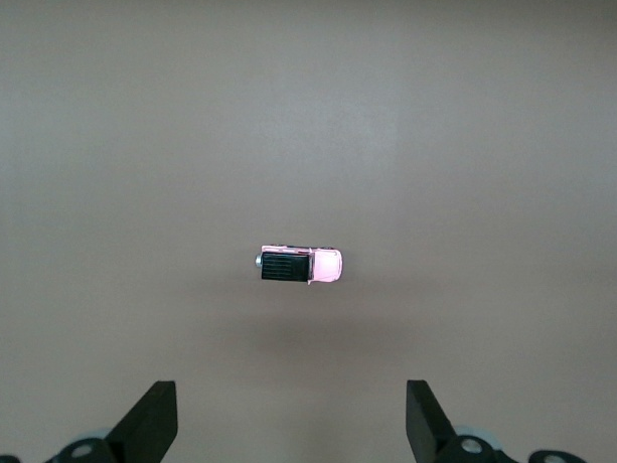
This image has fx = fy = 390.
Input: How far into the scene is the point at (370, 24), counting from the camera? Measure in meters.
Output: Around 0.586 meters.
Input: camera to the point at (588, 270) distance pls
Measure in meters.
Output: Around 0.610 meters.
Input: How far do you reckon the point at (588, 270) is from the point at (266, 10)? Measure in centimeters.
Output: Around 64.8 centimeters.
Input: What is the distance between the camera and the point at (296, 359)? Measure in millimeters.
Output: Around 648 millimeters.
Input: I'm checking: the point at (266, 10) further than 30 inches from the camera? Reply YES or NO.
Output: NO.
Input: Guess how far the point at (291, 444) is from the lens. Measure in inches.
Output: Around 26.2 inches.
